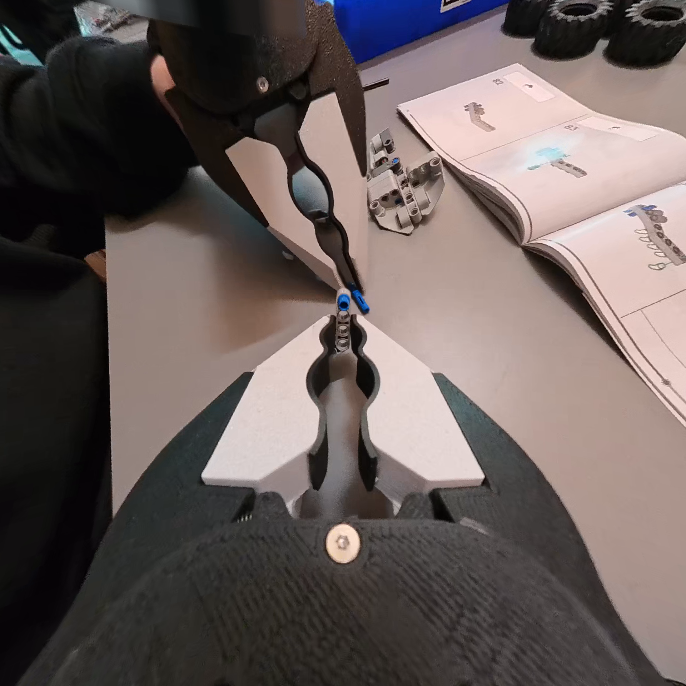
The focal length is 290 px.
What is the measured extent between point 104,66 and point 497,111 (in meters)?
0.307

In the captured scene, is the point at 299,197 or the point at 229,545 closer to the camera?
the point at 229,545

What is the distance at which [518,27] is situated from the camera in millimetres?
298

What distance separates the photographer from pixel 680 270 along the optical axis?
0.156 metres

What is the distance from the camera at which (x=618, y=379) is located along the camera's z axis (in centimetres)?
14.8

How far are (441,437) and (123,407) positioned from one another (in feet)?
0.650

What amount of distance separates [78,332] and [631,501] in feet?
1.111

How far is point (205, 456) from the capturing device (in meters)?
0.068

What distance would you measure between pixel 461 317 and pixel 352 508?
124 millimetres

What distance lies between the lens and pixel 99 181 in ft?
0.801

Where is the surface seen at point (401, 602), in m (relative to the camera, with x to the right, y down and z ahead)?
(0.009, 0.039, 0.043)

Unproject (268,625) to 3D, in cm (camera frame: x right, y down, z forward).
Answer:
(-1.1, 4.0, 4.1)

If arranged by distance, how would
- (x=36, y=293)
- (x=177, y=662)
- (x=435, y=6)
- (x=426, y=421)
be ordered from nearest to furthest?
1. (x=177, y=662)
2. (x=426, y=421)
3. (x=36, y=293)
4. (x=435, y=6)

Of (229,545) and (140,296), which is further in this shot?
(140,296)

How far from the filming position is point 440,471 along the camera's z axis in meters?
0.065

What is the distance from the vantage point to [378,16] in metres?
0.297

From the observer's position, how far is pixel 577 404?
0.479 ft

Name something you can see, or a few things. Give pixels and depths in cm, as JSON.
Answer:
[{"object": "grey beam", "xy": [342, 330], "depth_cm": 13.9}]
